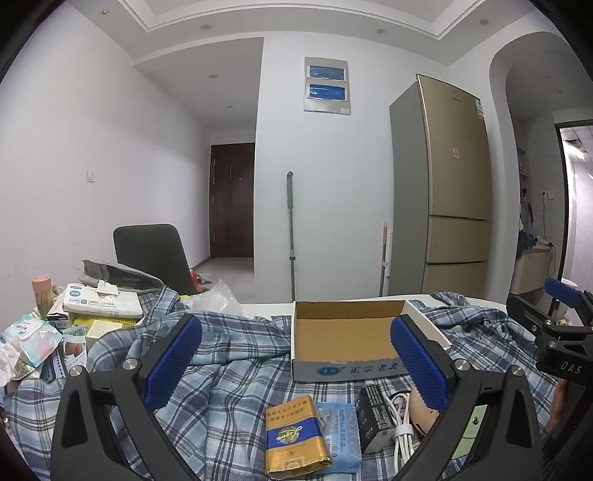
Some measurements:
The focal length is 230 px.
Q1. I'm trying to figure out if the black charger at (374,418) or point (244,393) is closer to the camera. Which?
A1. The black charger at (374,418) is the nearer one.

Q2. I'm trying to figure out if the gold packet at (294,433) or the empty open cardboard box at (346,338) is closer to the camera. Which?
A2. The gold packet is the nearer one.

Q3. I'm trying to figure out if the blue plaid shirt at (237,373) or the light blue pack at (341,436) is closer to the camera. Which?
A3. The light blue pack is the nearer one.

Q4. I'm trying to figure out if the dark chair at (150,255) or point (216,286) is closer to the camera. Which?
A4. Point (216,286) is the nearer one.

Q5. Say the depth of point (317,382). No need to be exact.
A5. 27 cm or so.

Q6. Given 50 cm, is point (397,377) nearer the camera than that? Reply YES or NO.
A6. YES.

